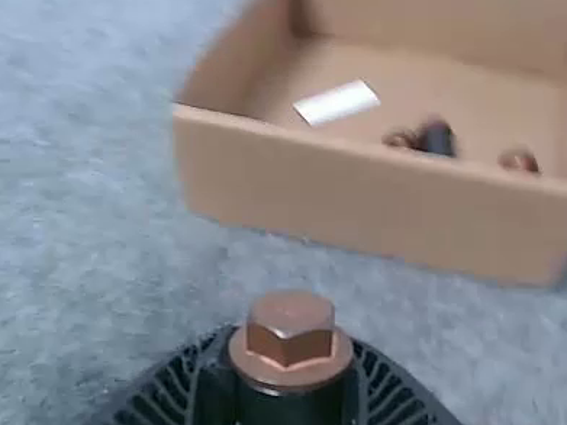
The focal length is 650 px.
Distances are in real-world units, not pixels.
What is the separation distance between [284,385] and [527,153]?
276mm

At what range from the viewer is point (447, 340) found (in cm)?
28.8

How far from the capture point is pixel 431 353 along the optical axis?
0.284 meters

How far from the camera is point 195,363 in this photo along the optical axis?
0.116 m

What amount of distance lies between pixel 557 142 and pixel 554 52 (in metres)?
0.067

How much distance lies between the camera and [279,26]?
421 mm

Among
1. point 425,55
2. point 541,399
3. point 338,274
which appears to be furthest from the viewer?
point 425,55

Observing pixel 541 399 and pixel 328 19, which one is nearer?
pixel 541 399

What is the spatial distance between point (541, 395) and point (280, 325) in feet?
0.652

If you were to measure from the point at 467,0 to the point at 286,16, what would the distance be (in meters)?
0.116

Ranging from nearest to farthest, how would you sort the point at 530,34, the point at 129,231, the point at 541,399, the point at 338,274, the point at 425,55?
the point at 541,399
the point at 338,274
the point at 129,231
the point at 530,34
the point at 425,55

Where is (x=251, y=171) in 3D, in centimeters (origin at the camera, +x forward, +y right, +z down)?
(30.5, -1.5, -1.9)

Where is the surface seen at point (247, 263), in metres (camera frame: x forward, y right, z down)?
(0.321, -0.018, 0.025)

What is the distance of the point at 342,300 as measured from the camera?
30.4 centimetres

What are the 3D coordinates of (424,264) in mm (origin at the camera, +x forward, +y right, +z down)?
(314, 69, 25)

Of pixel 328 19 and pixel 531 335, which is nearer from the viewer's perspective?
pixel 531 335

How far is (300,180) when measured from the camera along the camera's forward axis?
0.978ft

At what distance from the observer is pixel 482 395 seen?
0.269 metres

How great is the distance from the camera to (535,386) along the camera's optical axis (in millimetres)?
271

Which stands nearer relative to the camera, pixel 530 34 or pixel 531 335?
pixel 531 335

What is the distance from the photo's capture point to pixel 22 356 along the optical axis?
290mm

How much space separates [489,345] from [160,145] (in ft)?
0.700

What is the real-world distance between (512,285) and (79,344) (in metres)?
0.201
